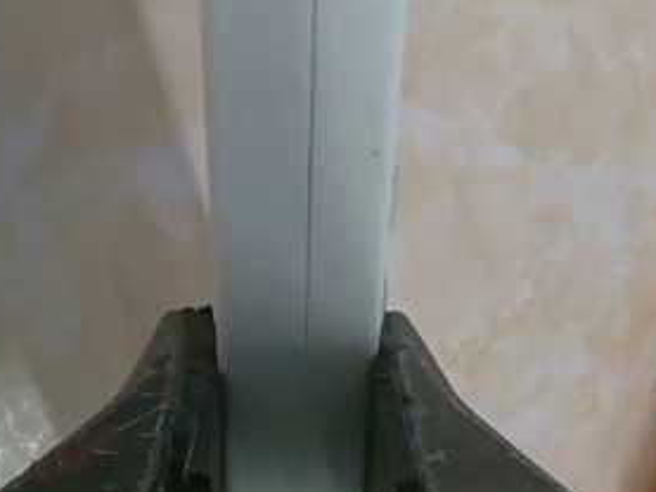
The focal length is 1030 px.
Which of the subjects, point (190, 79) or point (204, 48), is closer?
point (204, 48)

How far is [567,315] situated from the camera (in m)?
0.24

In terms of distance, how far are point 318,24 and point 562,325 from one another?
0.519ft

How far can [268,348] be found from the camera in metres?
0.12

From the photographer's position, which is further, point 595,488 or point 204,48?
point 595,488

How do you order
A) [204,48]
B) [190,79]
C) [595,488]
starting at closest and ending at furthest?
[204,48]
[190,79]
[595,488]

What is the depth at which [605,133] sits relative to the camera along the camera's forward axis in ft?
0.77

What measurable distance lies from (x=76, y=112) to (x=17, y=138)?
0.01m

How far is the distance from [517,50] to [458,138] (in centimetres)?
2.4

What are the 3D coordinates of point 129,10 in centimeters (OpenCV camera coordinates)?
(-3.1, -3.7, 15.8)

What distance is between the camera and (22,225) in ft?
0.51

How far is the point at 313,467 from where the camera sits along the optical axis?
0.13 meters

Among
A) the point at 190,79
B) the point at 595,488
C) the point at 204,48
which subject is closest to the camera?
the point at 204,48

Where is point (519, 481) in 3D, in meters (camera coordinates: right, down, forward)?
(0.016, 0.020, 0.086)

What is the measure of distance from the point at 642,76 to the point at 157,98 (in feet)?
0.42

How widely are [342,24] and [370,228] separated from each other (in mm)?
23

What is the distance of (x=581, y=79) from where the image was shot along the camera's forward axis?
226mm

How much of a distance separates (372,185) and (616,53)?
14.5cm

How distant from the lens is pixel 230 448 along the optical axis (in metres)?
0.09

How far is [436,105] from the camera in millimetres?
202

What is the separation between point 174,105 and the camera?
16.6 cm

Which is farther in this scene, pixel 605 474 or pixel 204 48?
pixel 605 474

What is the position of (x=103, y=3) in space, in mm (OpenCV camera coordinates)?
(-35, -37, 156)
